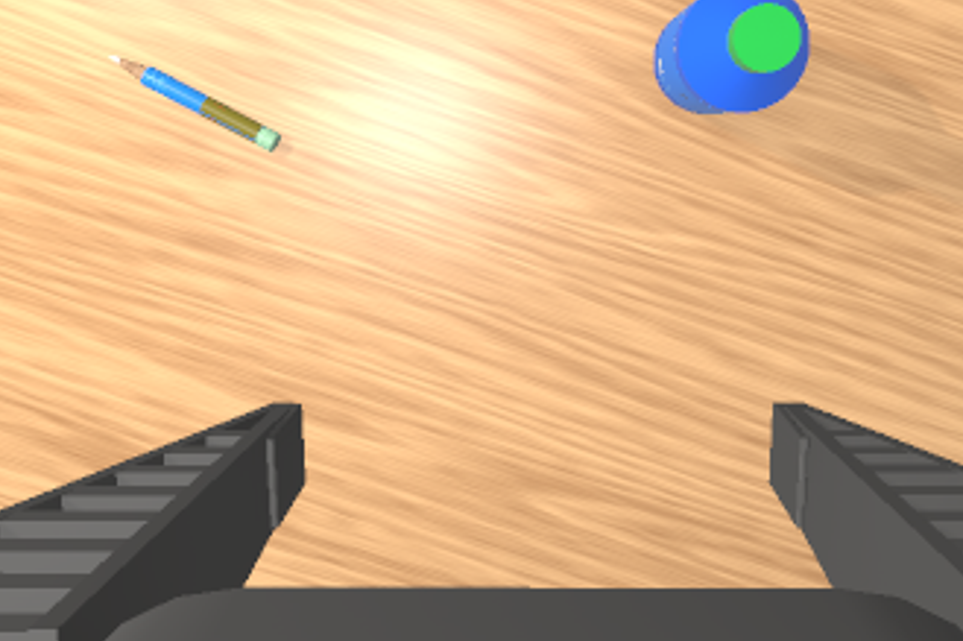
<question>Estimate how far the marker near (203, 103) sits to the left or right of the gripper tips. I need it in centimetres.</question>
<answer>That's 20.2 cm left.</answer>
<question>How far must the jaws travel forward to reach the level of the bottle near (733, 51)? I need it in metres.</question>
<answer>About 0.230 m.</answer>
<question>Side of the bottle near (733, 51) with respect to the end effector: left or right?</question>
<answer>Should be right.</answer>
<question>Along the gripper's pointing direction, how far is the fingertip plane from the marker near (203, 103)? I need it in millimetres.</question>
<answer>352 mm ahead.</answer>
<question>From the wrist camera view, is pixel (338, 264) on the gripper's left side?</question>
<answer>Yep.</answer>
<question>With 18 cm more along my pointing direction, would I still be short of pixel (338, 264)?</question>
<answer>Yep.</answer>
